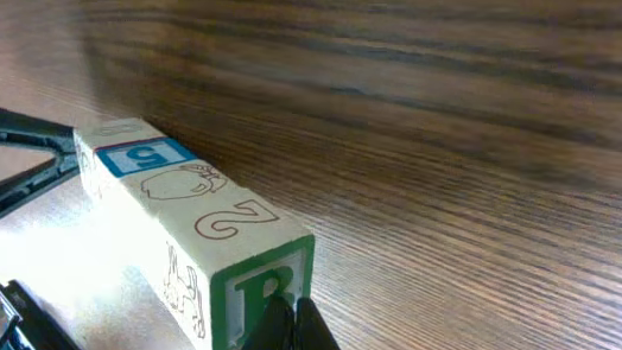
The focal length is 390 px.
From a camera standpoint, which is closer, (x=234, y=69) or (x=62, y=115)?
(x=234, y=69)

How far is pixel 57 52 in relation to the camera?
21.2cm

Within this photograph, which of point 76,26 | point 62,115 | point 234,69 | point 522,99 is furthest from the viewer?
point 62,115

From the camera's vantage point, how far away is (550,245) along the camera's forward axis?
8.9 centimetres

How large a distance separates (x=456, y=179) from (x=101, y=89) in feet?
0.589

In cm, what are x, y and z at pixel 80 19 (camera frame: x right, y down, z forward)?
(-11.6, -7.8, 18.4)

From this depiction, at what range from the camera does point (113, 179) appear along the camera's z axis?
12.1 cm

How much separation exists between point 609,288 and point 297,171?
0.084 meters

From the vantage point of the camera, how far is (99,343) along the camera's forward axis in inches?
13.48

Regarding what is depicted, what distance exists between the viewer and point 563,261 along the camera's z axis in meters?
0.088

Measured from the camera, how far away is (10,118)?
0.512 ft

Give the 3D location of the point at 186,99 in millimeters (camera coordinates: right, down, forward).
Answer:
(-50, -30, 152)

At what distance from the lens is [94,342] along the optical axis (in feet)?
1.157

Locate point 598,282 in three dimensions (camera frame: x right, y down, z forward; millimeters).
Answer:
(61, 23, 85)

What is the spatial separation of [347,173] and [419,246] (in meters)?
0.029

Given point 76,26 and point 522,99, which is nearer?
point 522,99

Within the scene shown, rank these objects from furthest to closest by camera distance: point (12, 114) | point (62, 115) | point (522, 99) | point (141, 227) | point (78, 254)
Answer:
point (78, 254)
point (62, 115)
point (12, 114)
point (141, 227)
point (522, 99)

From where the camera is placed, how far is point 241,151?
142mm

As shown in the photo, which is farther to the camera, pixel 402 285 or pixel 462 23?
pixel 402 285

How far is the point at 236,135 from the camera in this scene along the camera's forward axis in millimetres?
141

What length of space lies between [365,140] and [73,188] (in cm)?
23.9

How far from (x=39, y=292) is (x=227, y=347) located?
0.470 m

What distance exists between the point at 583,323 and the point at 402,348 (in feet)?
0.170
